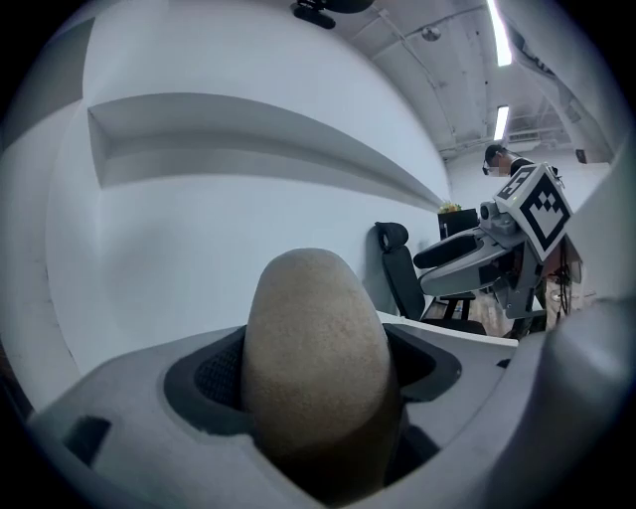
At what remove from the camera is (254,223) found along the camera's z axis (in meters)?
0.437

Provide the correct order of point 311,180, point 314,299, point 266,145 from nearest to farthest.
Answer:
point 314,299 → point 266,145 → point 311,180

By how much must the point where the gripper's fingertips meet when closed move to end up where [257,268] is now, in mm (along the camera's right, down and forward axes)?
(-191, -8, 329)

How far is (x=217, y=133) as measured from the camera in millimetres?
338

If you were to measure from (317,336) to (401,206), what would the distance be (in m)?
1.338

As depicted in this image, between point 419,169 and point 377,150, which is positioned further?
point 419,169

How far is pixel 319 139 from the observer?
487 millimetres

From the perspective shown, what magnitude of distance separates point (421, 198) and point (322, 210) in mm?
1634

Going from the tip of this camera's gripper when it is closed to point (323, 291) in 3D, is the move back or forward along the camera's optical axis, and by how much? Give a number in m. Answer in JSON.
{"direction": "back", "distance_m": 0.031}

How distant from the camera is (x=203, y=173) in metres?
0.338

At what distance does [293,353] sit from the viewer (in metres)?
0.054

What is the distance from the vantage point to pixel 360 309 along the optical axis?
7.6cm

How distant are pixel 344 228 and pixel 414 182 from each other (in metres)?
0.924

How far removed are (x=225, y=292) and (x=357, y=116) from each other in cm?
87.8

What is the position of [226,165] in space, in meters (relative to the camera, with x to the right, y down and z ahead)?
(-0.280, -0.270, 0.377)

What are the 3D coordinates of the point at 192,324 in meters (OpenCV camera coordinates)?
(-0.338, 0.191, 0.312)

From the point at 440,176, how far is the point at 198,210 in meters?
3.244

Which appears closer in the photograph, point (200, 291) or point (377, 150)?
point (200, 291)

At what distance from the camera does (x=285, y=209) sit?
501 mm

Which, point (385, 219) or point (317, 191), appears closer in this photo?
point (317, 191)

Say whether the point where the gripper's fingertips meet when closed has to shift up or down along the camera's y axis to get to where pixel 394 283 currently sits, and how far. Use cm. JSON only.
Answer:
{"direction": "down", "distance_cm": 8.5}

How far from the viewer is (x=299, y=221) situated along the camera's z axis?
535 millimetres

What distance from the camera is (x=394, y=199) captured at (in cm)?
103.3

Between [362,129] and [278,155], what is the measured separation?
398mm

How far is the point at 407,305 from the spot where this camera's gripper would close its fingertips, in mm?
787

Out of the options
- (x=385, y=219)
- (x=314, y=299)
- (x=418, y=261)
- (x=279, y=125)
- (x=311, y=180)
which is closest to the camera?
(x=314, y=299)

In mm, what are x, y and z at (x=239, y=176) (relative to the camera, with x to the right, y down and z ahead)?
(-241, -240, 404)
